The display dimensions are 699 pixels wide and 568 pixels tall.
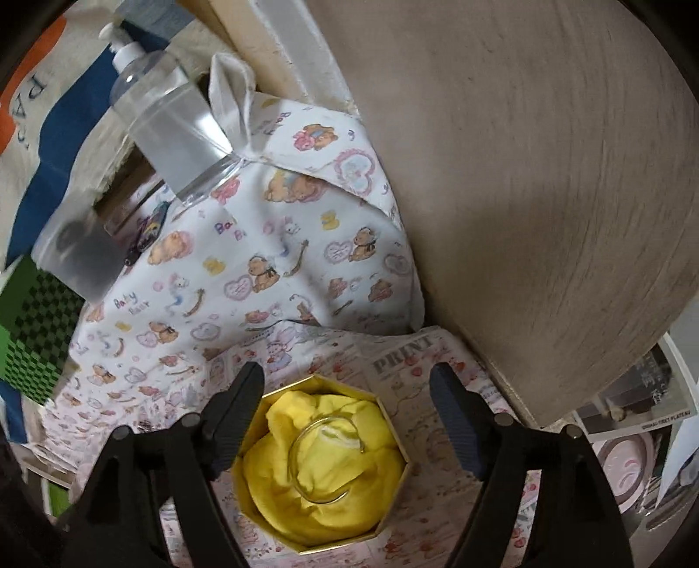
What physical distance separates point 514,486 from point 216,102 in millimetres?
250

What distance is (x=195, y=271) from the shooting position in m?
0.20

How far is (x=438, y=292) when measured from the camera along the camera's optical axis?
0.23m

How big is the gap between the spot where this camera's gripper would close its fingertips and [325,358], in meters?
0.10

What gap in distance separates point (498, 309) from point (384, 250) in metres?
0.15

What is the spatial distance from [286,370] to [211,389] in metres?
0.10

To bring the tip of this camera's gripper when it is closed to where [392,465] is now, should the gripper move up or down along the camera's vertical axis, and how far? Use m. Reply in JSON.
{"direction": "down", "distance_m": 0.062}

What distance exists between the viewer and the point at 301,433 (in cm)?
17.6

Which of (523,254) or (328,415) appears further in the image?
(328,415)

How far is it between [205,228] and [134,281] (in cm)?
8.6

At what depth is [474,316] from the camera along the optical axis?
178 mm

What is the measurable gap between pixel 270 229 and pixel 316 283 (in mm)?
70

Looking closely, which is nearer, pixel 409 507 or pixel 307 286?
pixel 409 507

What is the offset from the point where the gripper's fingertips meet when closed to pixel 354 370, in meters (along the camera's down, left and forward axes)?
(0.025, -0.005, 0.083)

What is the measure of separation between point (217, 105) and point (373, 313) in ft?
0.89

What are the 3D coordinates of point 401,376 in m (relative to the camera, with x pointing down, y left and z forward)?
(0.065, -0.042, 0.201)

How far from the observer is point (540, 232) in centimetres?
7.3

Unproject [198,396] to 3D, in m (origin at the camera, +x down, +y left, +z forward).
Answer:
(0.114, 0.168, 0.253)

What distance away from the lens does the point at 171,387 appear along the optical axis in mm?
275

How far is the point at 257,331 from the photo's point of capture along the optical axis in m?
0.27

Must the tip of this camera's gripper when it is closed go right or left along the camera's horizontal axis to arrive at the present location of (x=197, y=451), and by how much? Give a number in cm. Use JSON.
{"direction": "left", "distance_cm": 4.4}

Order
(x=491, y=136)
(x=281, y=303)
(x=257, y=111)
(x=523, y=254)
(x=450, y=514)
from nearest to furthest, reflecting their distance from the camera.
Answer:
(x=491, y=136)
(x=523, y=254)
(x=450, y=514)
(x=257, y=111)
(x=281, y=303)

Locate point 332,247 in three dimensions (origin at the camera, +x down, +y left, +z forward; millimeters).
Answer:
(-43, 14, 238)

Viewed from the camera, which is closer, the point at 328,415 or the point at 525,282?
the point at 525,282

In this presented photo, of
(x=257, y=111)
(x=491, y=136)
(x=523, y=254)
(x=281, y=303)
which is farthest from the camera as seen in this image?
(x=281, y=303)

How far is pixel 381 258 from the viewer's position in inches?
10.61

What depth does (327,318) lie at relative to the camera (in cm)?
25.8
